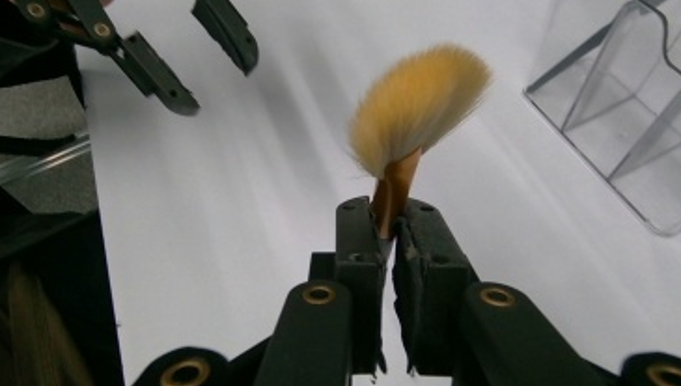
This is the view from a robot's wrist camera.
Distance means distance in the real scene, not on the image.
Judging from the image, how far is the point at [209, 13] from the point at [599, 122]? Write numbers in words.
=> twenty-one centimetres
What margin of depth does the point at [375, 23] have over the point at [180, 258]? Write numbers in words.
=> seven centimetres
Say which is nearer to the lens: the point at [209, 13] or the point at [329, 155].
=> the point at [209, 13]
Tell me which of the point at [599, 122] and the point at [249, 142] is more distant from the lens.
=> the point at [249, 142]
Checking: how far is the point at [249, 142] from the point at [375, 23]? Write numbers in words.
=> fourteen centimetres
How far is the point at [456, 131] from where the picture was taken? Write numbers in words.
=> twenty-seven centimetres
What's the as-the-crow-flies distance from the point at [456, 131] to the point at [329, 155]? Write numbers in words.
=> nine centimetres
